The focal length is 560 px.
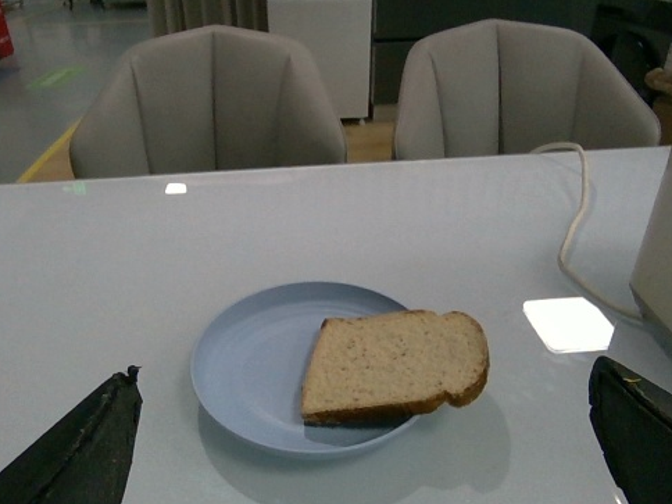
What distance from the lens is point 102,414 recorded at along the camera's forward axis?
3.26 inches

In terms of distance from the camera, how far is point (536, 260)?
613 millimetres

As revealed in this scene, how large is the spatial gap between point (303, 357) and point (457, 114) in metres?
0.682

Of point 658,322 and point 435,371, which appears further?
point 658,322

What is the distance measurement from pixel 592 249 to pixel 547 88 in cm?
50.1

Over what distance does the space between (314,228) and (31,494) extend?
620 millimetres

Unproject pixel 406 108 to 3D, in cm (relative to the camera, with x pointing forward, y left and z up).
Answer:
(96.9, -12.1, 24.8)

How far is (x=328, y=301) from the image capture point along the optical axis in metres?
0.519

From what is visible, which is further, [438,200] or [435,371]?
[438,200]

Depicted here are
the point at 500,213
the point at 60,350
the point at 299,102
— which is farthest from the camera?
the point at 299,102

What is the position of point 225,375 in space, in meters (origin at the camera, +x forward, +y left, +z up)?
(0.452, 0.091, -0.101)

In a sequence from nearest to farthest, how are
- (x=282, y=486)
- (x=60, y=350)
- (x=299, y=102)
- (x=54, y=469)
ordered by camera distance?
(x=54, y=469)
(x=282, y=486)
(x=60, y=350)
(x=299, y=102)

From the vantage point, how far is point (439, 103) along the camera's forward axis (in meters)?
0.998

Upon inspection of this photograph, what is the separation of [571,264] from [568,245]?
36 millimetres

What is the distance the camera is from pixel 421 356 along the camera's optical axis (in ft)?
1.374

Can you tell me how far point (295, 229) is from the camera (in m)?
0.679

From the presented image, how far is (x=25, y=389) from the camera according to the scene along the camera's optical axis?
0.443 meters

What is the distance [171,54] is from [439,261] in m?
0.647

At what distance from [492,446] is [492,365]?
8.4cm

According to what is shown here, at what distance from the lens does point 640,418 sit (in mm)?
89

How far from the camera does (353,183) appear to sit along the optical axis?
31.35 inches

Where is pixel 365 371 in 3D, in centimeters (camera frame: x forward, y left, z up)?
(41.7, -2.2, -8.9)
